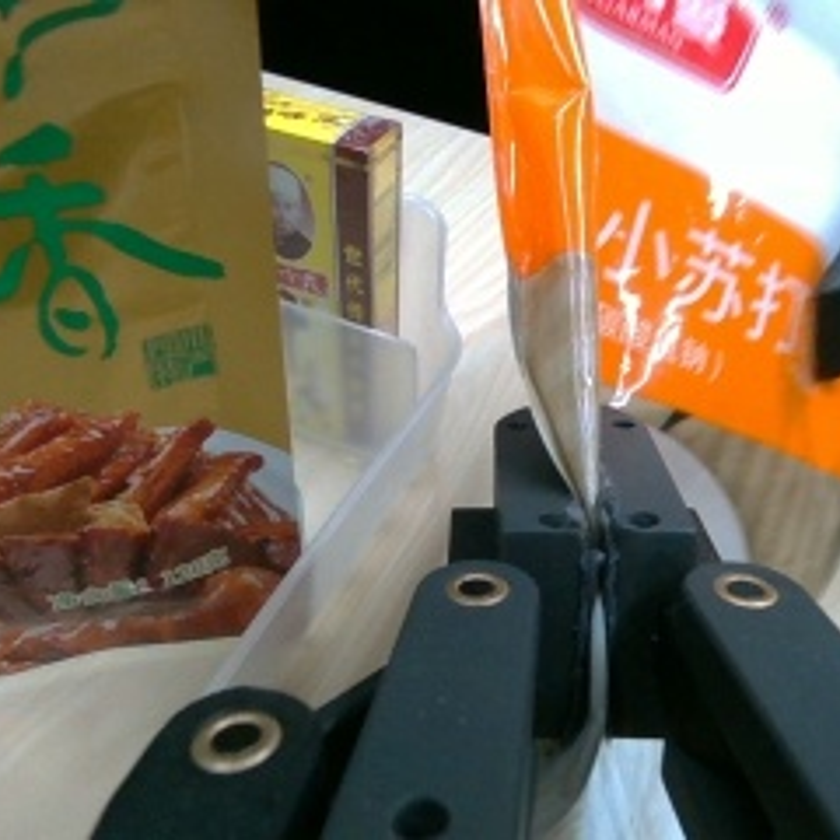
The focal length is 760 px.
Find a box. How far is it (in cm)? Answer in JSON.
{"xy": [330, 145], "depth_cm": 21.7}
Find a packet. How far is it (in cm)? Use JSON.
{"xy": [29, 509], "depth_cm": 16.9}
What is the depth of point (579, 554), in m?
0.081
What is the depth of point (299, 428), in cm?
29.8
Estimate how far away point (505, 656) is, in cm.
6.2
